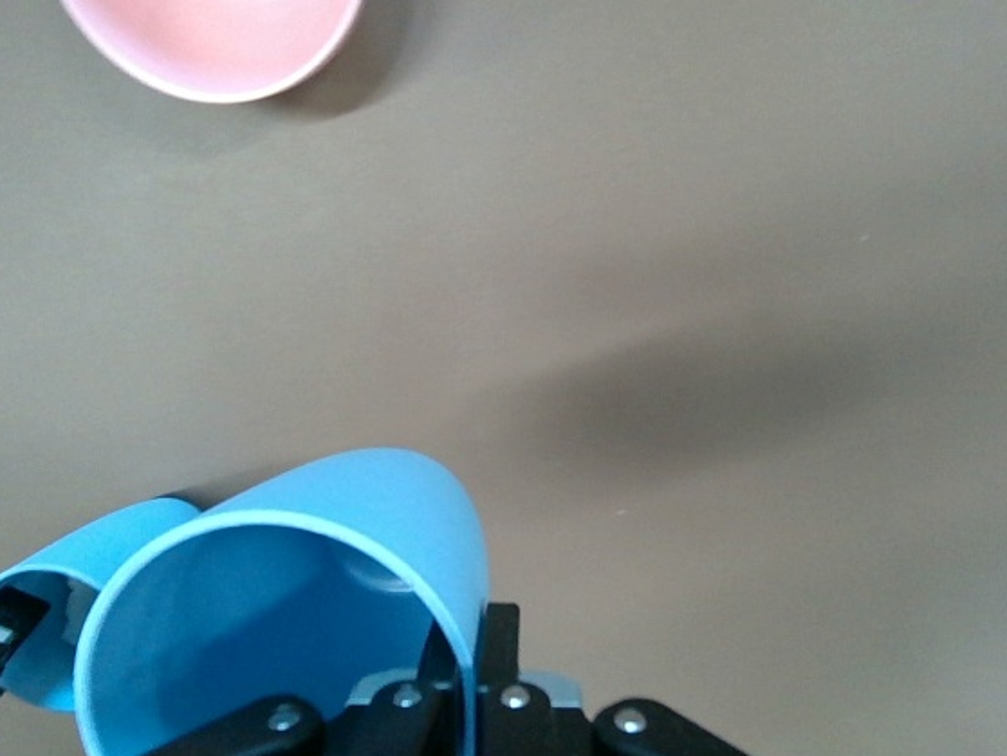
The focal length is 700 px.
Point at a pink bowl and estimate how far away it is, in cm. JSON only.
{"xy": [221, 29], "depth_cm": 32.8}
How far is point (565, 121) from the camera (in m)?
0.354
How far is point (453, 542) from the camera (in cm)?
16.1
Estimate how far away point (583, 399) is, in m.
0.396
